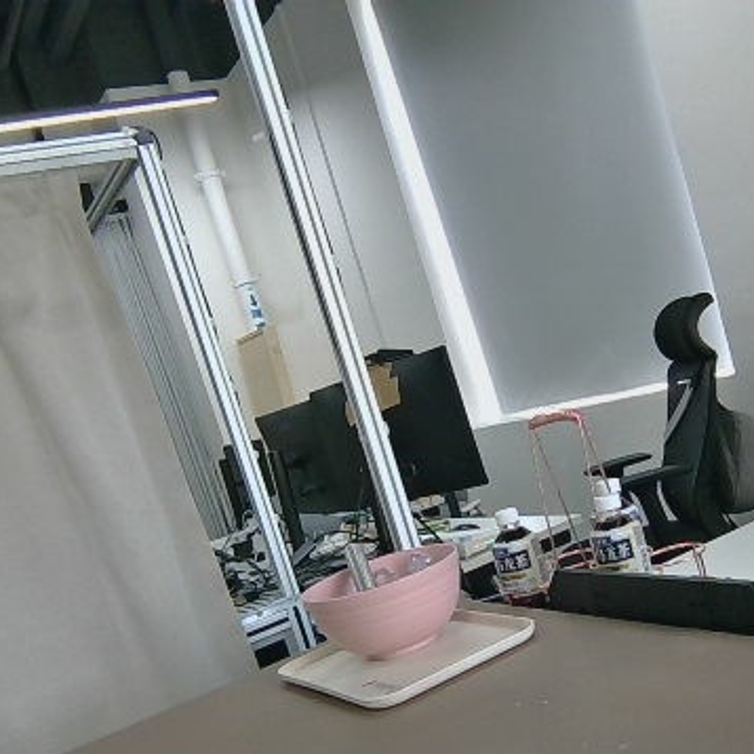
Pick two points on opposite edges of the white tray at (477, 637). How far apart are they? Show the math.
Actual span: about 25.9 cm
Edge pixels: (309, 688), (531, 629)
Span in the image = sqrt((531 - 309)^2 + (688 - 629)^2) = 230 px
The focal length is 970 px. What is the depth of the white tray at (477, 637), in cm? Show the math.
Depth = focal length * actual span / span in the image = 970 * 25.9 / 230 = 109.2 cm
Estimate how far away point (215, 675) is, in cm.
183.6
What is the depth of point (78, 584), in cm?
172.3
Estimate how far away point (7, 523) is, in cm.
167.0
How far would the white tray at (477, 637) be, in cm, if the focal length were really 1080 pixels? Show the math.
Depth = focal length * actual span / span in the image = 1080 * 25.9 / 230 = 121.6 cm
